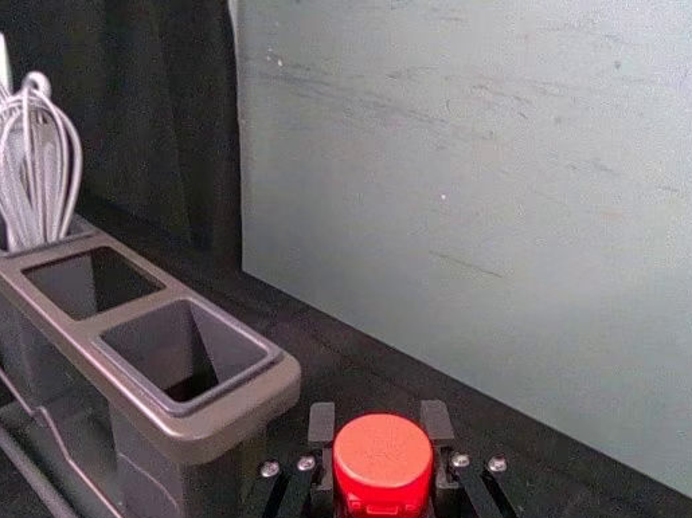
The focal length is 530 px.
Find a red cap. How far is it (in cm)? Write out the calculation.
Position in the image: (383, 452)
Edge pixels: (335, 471), (430, 471)
Span in the image = 430 - 335 = 95 px
Real span: about 2.3 cm
Distance from the camera = focal length * real span / span in the image = 530 * 2.3 / 95 = 12.8 cm
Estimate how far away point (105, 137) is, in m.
0.886
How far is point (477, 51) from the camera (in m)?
0.663
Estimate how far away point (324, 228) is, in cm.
91.1
